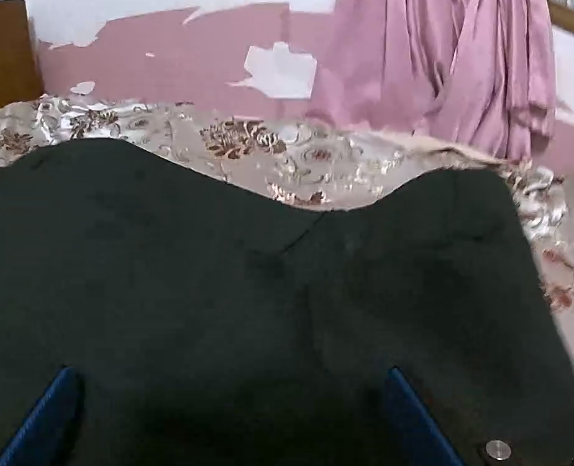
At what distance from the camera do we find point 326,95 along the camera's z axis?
39.64 inches

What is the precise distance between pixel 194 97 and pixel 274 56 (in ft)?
0.939

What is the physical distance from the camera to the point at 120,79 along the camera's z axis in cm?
114.5

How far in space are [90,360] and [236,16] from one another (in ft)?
3.593

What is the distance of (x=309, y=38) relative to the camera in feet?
3.161

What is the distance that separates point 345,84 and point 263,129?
0.334 metres

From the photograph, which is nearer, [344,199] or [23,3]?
[344,199]

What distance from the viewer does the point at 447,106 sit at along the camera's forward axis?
891 millimetres

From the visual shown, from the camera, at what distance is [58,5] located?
103.8cm

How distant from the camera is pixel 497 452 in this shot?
6.7cm

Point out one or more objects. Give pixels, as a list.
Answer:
- garment (161, 277)

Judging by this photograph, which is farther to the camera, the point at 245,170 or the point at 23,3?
the point at 23,3

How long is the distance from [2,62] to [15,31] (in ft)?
0.469

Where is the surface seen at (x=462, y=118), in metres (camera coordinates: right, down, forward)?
(0.462, -0.297, 0.890)

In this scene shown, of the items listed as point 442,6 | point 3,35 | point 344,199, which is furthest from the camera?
point 3,35

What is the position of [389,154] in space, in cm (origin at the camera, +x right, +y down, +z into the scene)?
(21.4, -16.2, 75.9)

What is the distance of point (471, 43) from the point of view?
79.9cm

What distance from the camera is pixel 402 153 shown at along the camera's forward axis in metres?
0.773
